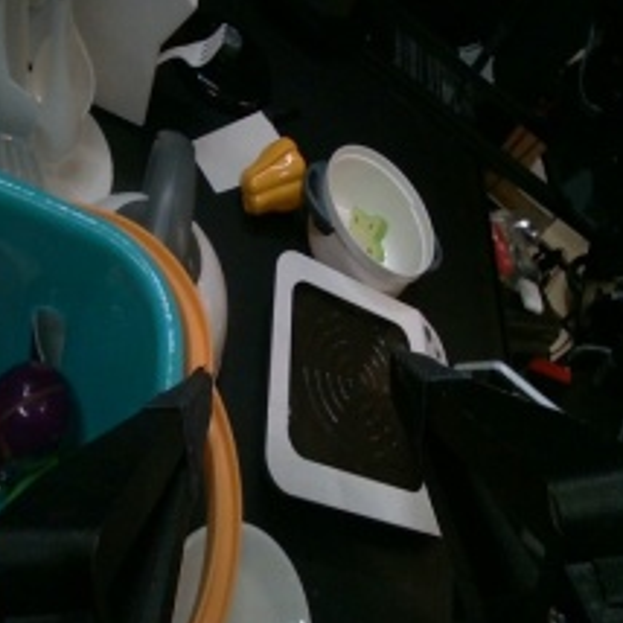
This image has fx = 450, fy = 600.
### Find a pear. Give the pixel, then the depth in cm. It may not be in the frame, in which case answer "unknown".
unknown

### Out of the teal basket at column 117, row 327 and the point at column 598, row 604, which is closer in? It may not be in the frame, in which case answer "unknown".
The point at column 598, row 604.

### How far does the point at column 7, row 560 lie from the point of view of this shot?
6.8 cm.

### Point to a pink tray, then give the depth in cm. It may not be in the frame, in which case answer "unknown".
unknown

